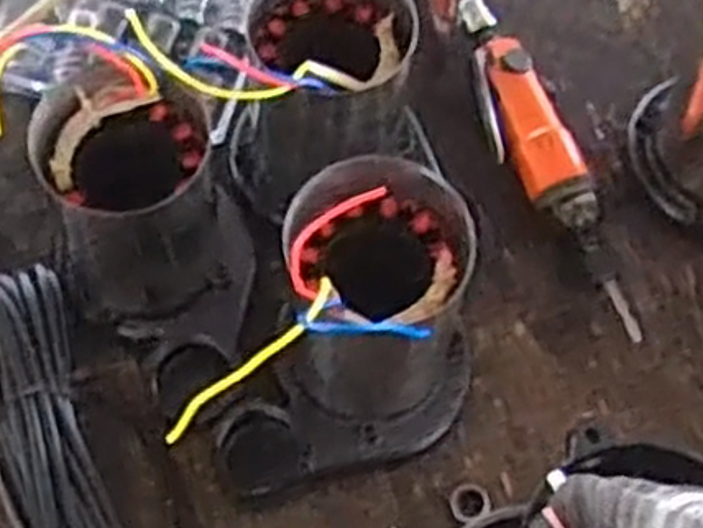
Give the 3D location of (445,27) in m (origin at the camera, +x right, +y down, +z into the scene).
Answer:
(0.061, -0.154, 0.759)

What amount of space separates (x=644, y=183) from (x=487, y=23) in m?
0.151

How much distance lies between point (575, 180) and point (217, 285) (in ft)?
0.764

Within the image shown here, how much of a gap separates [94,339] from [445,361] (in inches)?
8.45

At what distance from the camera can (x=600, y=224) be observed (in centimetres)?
74.2

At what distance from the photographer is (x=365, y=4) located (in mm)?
671

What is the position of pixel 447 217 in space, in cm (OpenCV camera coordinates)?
(5.0, -2.4, 61.3)

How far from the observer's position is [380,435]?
666 mm

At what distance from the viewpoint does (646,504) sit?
40.9cm

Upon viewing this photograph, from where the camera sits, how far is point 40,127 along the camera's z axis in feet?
1.957

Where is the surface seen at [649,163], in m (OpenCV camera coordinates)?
(0.193, -0.065, 0.767)

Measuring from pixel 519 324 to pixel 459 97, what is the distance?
15.3 centimetres

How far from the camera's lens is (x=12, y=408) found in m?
0.645

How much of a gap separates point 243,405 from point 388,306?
136 mm

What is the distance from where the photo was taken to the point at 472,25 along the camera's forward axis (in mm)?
802

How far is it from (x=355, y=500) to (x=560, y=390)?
0.478ft

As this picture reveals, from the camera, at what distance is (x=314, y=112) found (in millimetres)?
655

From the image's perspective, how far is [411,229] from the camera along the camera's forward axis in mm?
607
